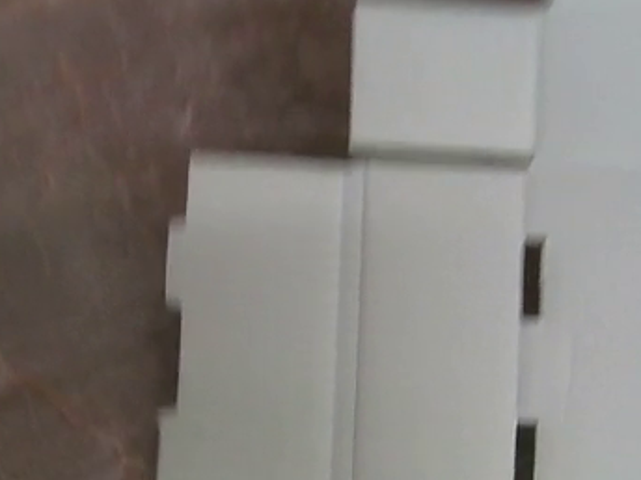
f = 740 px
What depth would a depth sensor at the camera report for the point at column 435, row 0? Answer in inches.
around 10.7 inches
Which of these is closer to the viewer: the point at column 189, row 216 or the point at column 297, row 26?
the point at column 189, row 216
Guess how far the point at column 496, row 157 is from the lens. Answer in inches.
around 6.9 inches
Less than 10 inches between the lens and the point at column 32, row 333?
yes
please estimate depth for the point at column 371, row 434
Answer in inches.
around 6.5 inches
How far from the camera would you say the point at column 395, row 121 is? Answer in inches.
around 6.9 inches
